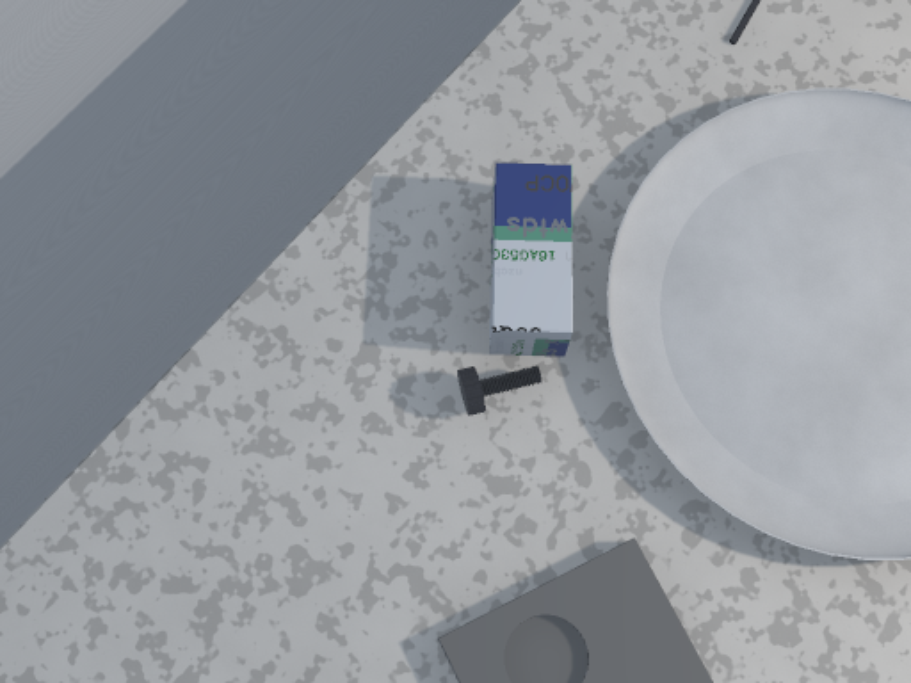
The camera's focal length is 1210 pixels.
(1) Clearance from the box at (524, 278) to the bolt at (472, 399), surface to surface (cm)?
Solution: 0.9 cm.
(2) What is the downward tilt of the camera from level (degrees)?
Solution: 72°.
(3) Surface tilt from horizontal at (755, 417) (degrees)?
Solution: 0°.
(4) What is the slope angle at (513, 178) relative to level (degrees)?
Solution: 0°.
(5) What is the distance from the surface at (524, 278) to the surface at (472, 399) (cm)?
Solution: 6.6 cm.
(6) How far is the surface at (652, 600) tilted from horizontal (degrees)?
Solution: 0°.
